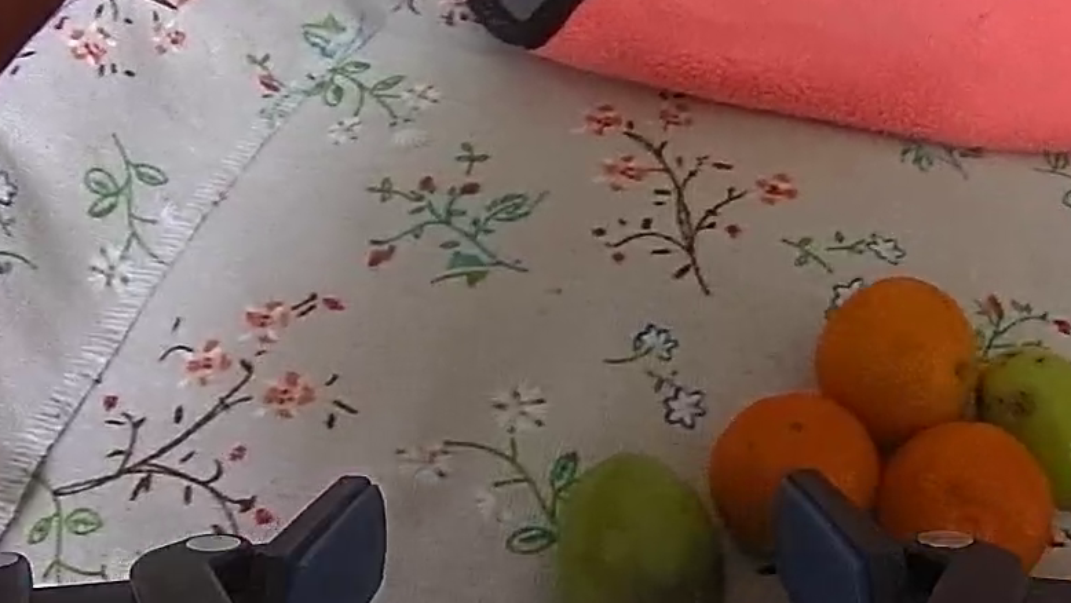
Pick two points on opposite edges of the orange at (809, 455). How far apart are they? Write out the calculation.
True span ≈ 3.0 cm
Endpoints: (714, 498), (866, 431)
Span in pixels = √((866 − 714)² + (498 − 431)²) = 166 px
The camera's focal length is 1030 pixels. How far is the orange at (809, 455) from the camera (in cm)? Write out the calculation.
Depth = focal length × true span / span in pixels = 1030 × 3.0 / 166 = 18.6 cm
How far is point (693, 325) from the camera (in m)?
0.216
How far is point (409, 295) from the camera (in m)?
0.217
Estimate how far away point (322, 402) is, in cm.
20.0
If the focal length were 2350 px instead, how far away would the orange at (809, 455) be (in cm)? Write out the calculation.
Depth = focal length × true span / span in pixels = 2350 × 3.0 / 166 = 42.5 cm
